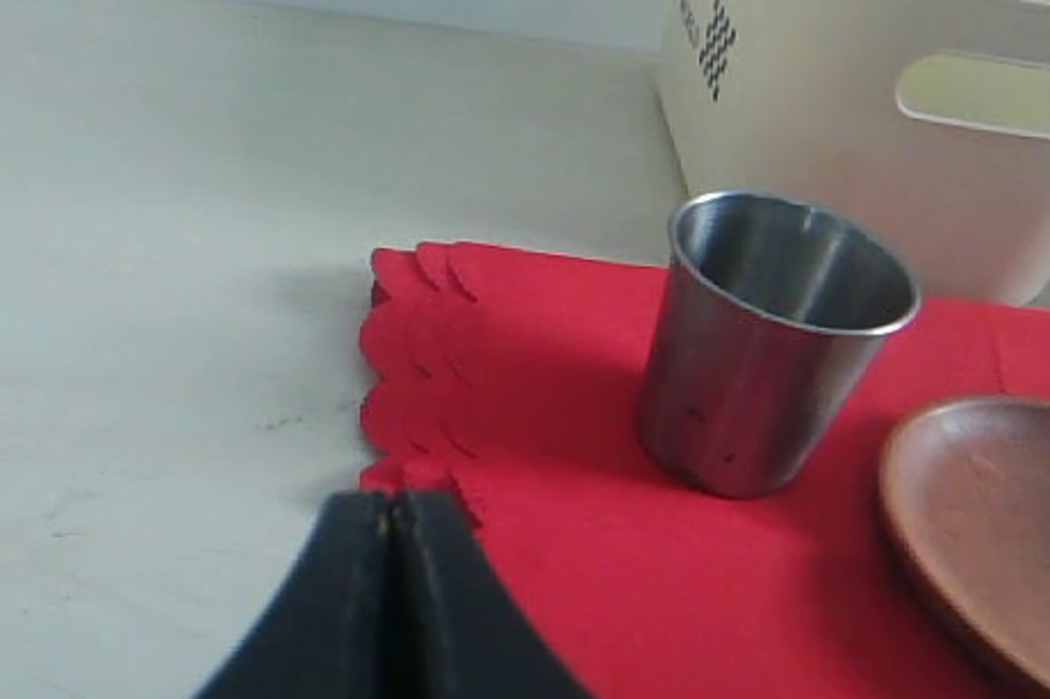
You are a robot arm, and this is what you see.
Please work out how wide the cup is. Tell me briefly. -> About 6.1 cm.
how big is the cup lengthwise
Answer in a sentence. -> It comes to about 9.6 cm.
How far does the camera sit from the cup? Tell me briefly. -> Estimated at 36.0 cm.
